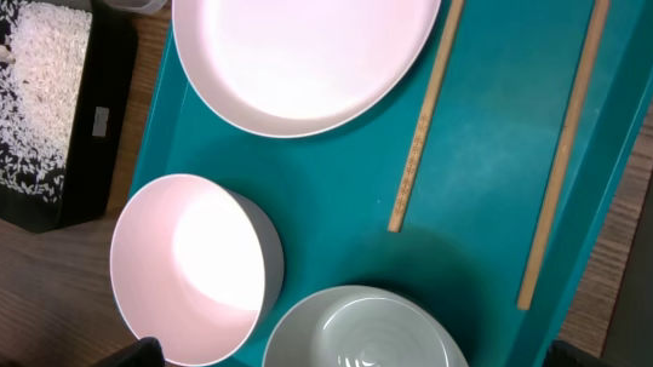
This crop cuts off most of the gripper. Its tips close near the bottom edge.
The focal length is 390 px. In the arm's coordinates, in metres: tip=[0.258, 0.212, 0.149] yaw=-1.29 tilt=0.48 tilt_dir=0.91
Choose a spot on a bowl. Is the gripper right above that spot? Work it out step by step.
Bowl: at (367, 363)
Where the gripper would land: (425, 263)
Gap right in the picture ≈ -0.036 m
Gap up in the picture ≈ -0.067 m
Picture right, in the arm's axes = (cos(yaw), sin(yaw)) = (cos(-1.29), sin(-1.29)) = (0.277, -0.961)
Picture up, in the arm's axes = (-sin(yaw), cos(yaw)) = (0.961, 0.277)
Move = gap right × picture right + gap up × picture up = -0.036 × (0.277, -0.961) + (-0.067) × (0.961, 0.277) = (-0.074, 0.016) m
Goal = tip + move = (0.258, 0.212) + (-0.074, 0.016) = (0.184, 0.228) m
Length of the move = √((-0.074)² + 0.016²) = 0.076 m
Lined up (within 0.02 m)? 0.076 ≥ 0.02, so no
